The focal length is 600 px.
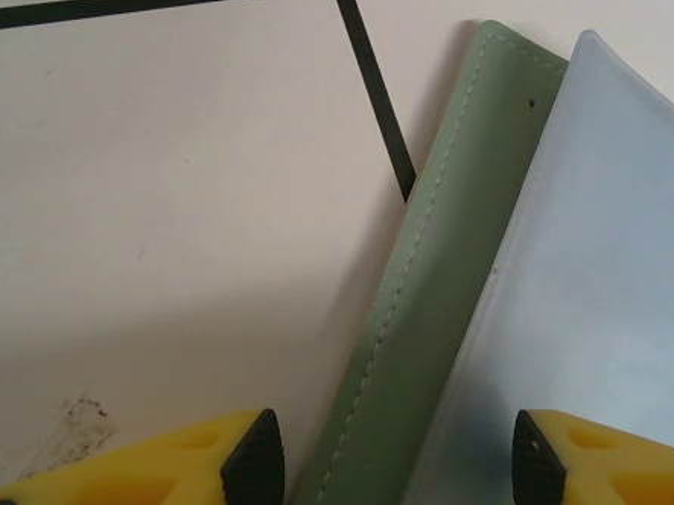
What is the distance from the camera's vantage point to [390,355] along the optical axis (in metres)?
0.10

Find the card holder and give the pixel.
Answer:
[411, 308]

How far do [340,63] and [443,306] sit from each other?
5.0cm

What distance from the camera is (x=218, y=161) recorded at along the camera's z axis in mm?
106

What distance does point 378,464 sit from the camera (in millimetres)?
99

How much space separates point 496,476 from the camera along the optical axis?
3.68 inches

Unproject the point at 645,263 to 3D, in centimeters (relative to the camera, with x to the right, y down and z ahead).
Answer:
(5.8, 0.2, 10.8)

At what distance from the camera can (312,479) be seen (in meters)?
0.10

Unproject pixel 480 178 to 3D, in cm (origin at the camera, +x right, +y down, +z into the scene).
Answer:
(2.8, -1.4, 11.4)

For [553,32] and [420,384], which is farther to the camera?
[553,32]

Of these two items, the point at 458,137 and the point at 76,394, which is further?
the point at 458,137

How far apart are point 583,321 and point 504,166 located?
34 mm

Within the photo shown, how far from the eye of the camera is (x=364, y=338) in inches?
4.07

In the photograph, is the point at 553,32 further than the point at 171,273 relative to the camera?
Yes

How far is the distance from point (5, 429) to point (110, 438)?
0.01 metres

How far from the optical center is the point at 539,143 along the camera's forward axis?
0.11m

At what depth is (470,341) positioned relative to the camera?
0.314 ft

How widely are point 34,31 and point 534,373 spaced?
0.10 m
